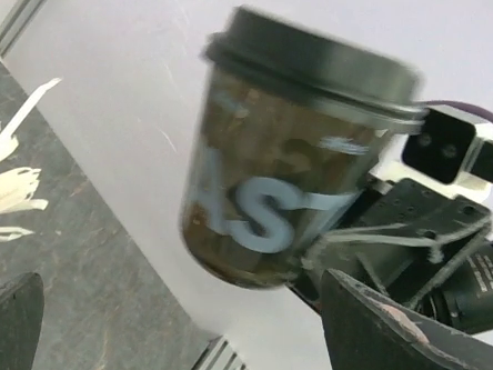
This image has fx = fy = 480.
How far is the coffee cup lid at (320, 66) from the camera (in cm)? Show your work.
Physical size: about 2.2 cm
Edges: (307, 105), (330, 38)
Size in the image = sqrt((330 - 307)^2 + (105 - 38)^2) = 71 px
Depth = focal length * physical size / size in the image = 480 * 2.2 / 71 = 14.9 cm
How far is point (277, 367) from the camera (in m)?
0.934
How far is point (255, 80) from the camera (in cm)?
16.3
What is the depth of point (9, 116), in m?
0.850
